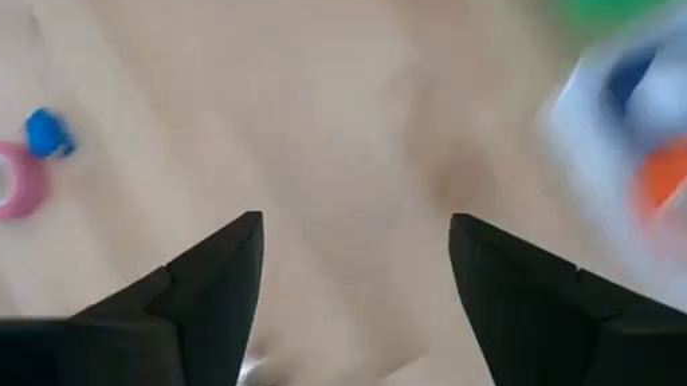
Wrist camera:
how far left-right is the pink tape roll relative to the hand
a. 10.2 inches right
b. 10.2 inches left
b.
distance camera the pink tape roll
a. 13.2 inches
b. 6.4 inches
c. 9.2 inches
a.
